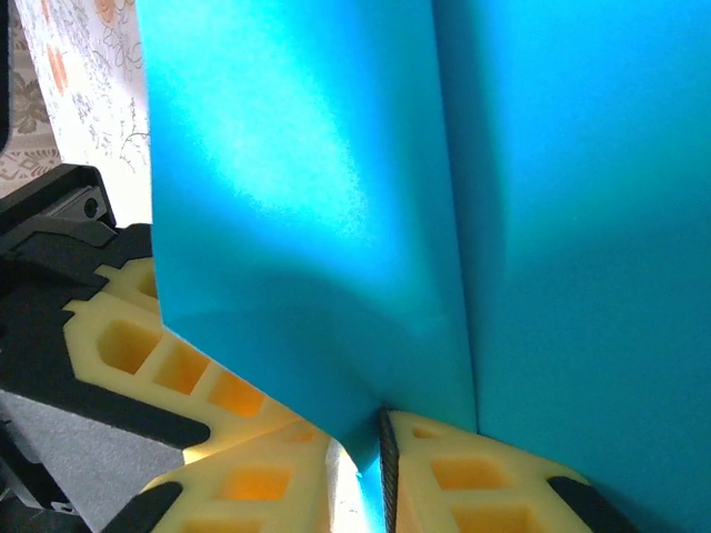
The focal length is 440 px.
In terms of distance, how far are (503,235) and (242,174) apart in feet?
0.125

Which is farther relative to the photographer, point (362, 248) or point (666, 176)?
point (362, 248)

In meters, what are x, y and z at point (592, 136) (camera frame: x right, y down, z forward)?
(0.026, -0.014, 0.048)

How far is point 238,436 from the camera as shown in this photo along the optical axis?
8.0 centimetres

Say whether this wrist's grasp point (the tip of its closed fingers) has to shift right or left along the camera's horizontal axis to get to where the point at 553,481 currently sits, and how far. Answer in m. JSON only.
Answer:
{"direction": "right", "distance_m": 0.027}

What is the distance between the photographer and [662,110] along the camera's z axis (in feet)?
0.141

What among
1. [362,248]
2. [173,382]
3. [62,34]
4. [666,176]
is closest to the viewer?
[666,176]

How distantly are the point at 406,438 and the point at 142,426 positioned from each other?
0.045 m

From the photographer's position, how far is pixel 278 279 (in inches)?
2.77

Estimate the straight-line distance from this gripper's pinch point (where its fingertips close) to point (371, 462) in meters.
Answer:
0.007

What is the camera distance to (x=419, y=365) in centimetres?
7.4

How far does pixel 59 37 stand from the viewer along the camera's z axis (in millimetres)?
291

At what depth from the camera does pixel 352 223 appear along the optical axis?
0.064 meters

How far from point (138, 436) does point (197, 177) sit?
0.143 feet

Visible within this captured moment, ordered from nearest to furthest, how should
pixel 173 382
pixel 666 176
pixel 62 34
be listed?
pixel 666 176
pixel 173 382
pixel 62 34

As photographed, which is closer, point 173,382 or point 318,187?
point 318,187

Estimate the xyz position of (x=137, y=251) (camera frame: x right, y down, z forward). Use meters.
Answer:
(-0.053, -0.003, 0.102)

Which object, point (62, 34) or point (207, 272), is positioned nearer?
point (207, 272)

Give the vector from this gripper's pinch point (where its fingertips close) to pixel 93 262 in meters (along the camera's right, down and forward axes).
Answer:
(-0.060, -0.036, 0.002)

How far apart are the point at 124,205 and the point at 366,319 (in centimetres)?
25.5

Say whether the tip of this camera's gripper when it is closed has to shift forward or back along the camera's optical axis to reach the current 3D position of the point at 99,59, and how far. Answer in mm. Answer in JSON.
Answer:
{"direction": "forward", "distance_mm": 129}

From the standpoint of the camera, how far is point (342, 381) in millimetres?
78

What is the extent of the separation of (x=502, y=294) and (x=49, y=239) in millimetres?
97

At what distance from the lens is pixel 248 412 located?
3.46 inches

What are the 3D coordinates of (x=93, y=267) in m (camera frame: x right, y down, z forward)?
(-0.058, 0.000, 0.095)

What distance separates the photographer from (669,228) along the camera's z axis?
0.045m
